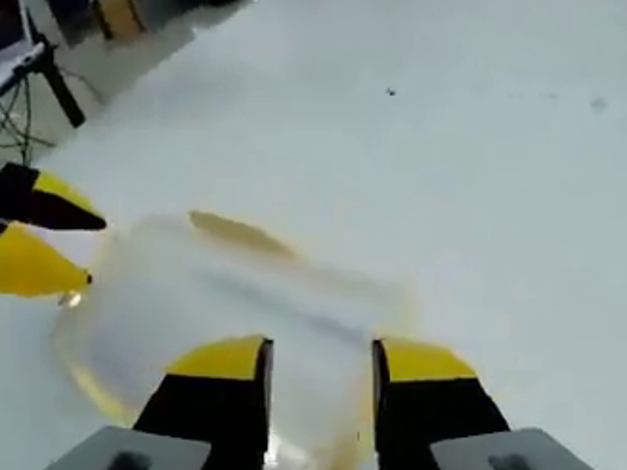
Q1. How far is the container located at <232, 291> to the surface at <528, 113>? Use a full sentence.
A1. Measured point to point, the container located at <232, 291> and the surface at <528, 113> are 287 mm apart.

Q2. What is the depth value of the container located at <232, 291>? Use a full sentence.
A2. The container located at <232, 291> sits 271 mm from the camera.

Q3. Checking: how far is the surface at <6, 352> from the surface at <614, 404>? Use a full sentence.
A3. The segment joining the surface at <6, 352> and the surface at <614, 404> has a length of 434 mm.

